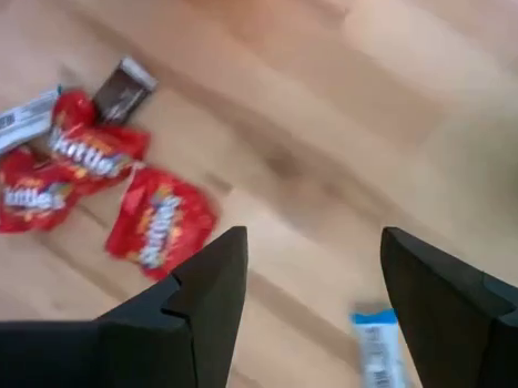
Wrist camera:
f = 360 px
Input: If someone blew on the red packet at (164, 225) from the side facing the middle of the photo, which way would it drift in the image, right or left?
a: right b: left
Output: b
Input: With y pointing up, when moving the mouse from the red packet at (164, 225) to the dark brown PayDay bar at (128, 88), is the vertical offset positive or negative?
a: negative b: positive
Output: b
